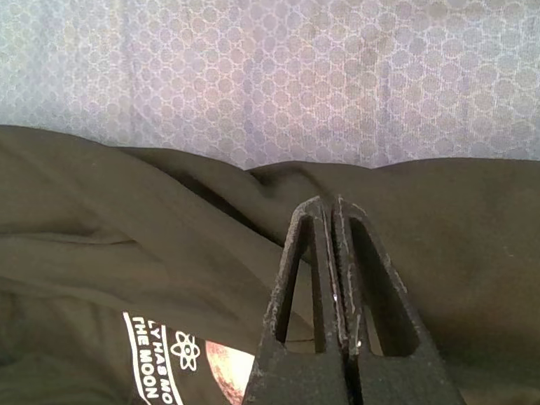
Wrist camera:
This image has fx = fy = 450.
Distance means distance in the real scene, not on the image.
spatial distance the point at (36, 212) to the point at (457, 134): 22.3 centimeters
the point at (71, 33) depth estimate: 25.5 centimeters
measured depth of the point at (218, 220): 18.3 centimeters
